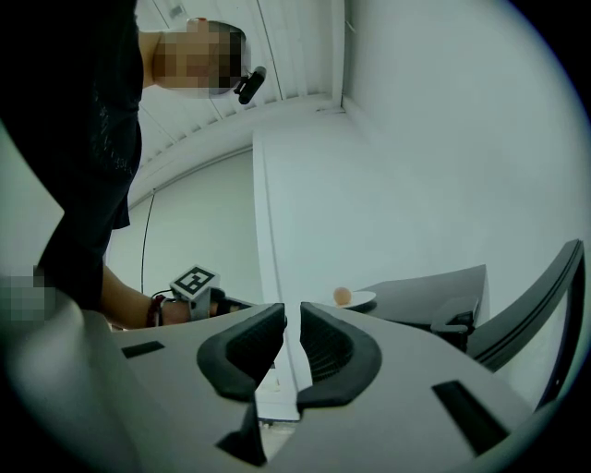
> Quick one: depth of the surface at (343, 144) in cm? Number only.
100.7
> The surface at (410, 235) or the top plate at (365, 298), which one's closer?
top plate at (365, 298)
> Of the surface at (249, 118) and the surface at (391, 243), which has the smaller depth?
surface at (391, 243)
> What distance is the surface at (166, 250) from the camera at in cm? Number only.
118.2
> The surface at (343, 144) and the top plate at (365, 298): distance in cm? Number only.
117.6
